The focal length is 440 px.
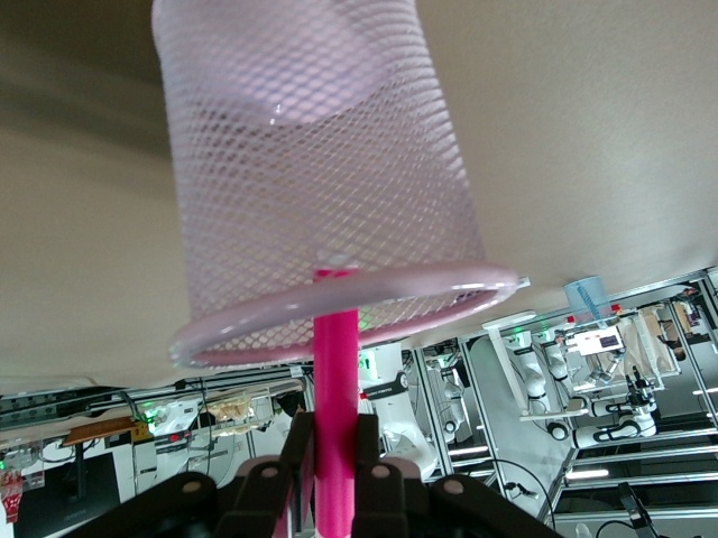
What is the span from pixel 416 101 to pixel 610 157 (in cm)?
24.3

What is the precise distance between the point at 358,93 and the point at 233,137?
33mm

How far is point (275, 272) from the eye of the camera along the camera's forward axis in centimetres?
10.6

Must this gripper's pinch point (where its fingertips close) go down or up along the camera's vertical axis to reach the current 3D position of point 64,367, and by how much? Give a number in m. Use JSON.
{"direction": "down", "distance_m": 0.057}

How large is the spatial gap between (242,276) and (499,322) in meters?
1.397

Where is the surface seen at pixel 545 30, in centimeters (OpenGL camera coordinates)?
(6.9, 9.2, -16.3)

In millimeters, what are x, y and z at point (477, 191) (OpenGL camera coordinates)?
(80, 58, -304)

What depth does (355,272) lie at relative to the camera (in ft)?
0.333

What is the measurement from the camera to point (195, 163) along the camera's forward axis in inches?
4.36

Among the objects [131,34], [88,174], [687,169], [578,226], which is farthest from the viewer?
[578,226]

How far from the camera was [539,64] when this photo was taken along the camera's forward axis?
0.181 meters

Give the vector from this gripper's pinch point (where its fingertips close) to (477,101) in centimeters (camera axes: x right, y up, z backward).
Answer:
(6.3, 14.1, -3.3)

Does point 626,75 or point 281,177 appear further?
point 626,75

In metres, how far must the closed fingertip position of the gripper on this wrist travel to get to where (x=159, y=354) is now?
0.535

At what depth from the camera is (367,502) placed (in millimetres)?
99

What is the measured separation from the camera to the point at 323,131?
0.108m

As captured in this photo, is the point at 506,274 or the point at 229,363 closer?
the point at 506,274

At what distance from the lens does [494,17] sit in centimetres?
15.1

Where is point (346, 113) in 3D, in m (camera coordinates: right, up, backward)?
(-0.004, 0.040, -0.108)

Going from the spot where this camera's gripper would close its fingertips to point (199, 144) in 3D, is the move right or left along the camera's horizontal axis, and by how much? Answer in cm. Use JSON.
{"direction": "left", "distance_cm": 3.1}

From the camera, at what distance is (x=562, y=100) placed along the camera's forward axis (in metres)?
0.213

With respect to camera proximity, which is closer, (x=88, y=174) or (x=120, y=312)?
(x=88, y=174)

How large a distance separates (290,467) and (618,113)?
0.813 feet

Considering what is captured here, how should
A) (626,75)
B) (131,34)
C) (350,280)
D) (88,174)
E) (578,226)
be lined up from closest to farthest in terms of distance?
(350,280) → (131,34) → (88,174) → (626,75) → (578,226)

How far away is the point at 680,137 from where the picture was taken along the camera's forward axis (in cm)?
29.5

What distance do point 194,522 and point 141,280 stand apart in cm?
25.2

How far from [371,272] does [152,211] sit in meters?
0.170
